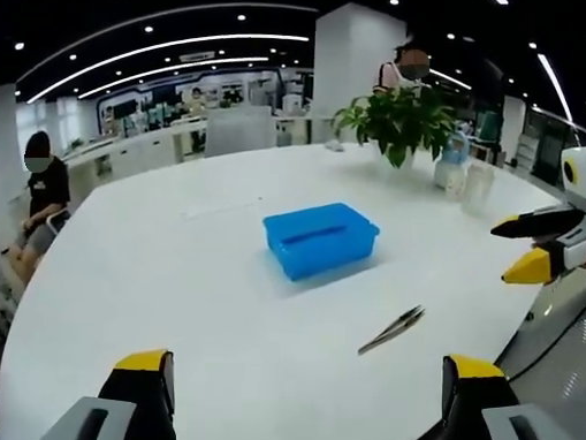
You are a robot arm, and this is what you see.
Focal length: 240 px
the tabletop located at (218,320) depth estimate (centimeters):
30.4
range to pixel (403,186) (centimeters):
73.2
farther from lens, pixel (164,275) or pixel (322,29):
pixel (322,29)
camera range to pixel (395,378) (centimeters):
21.8
